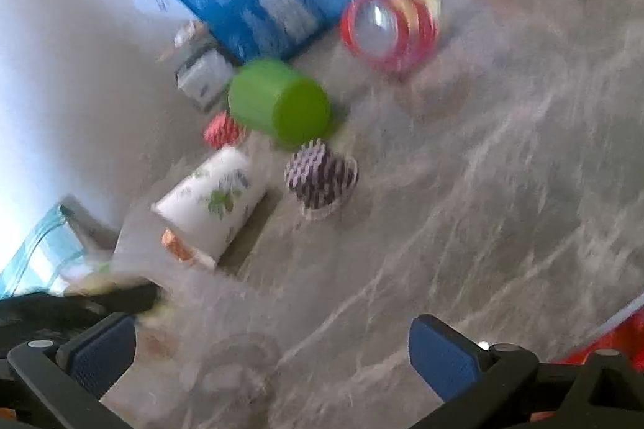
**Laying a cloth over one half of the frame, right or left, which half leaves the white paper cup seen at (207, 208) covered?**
left

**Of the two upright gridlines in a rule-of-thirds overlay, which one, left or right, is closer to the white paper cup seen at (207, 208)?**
left

